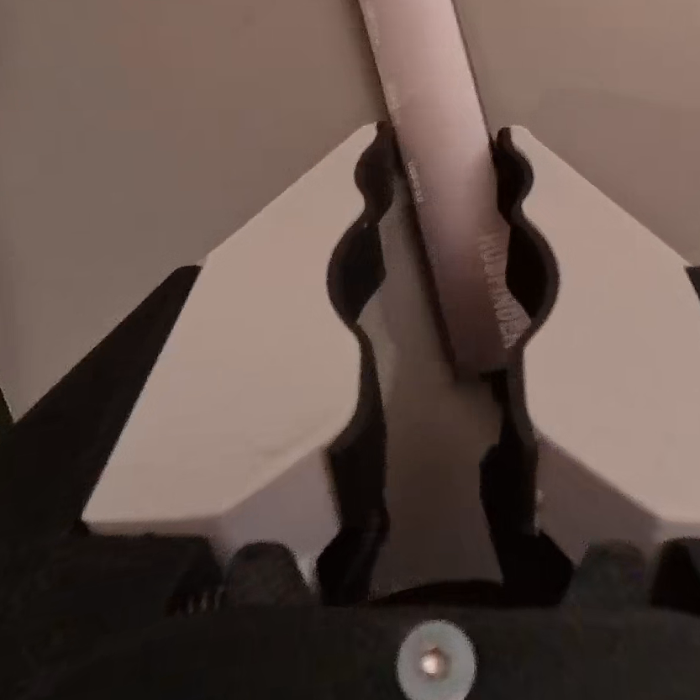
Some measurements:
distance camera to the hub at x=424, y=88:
14.0 centimeters.
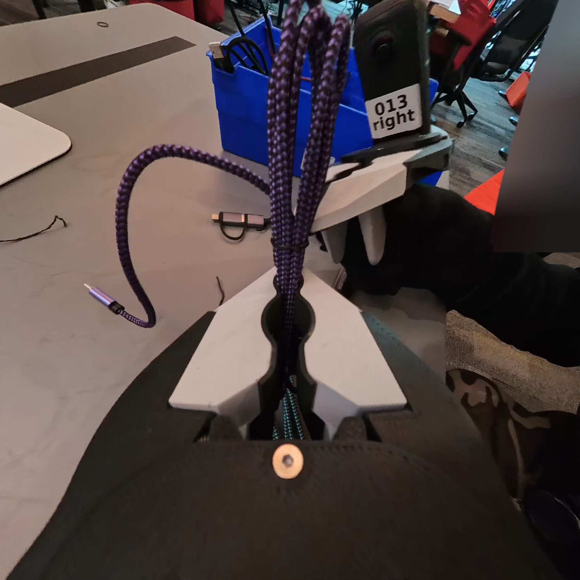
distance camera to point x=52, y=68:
35.7 centimeters.
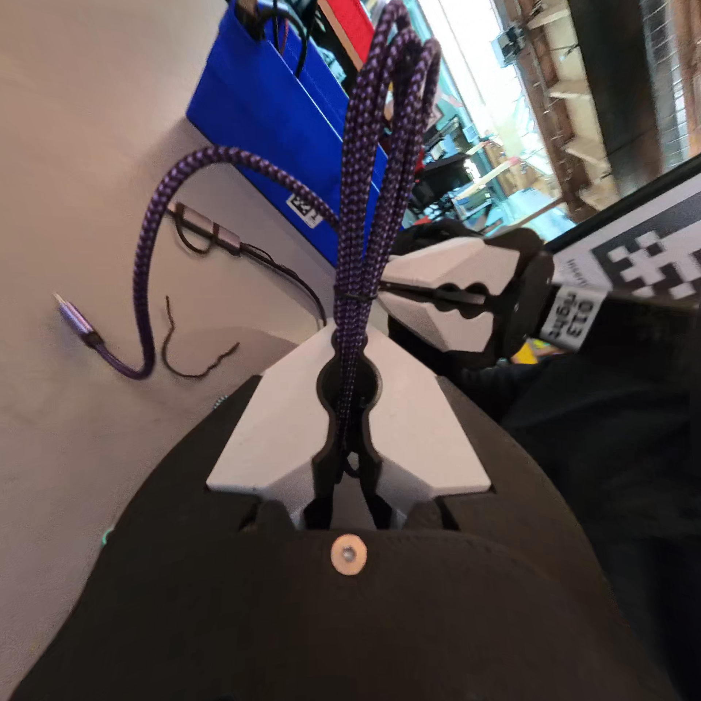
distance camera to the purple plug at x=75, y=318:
13.9 centimeters.
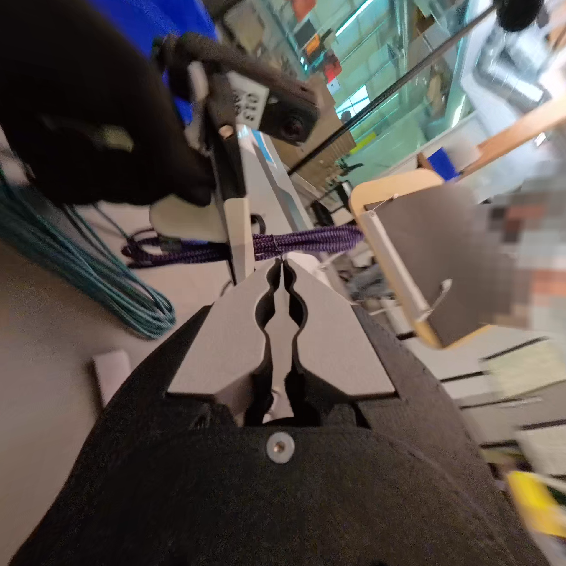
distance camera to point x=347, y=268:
374.4 centimeters.
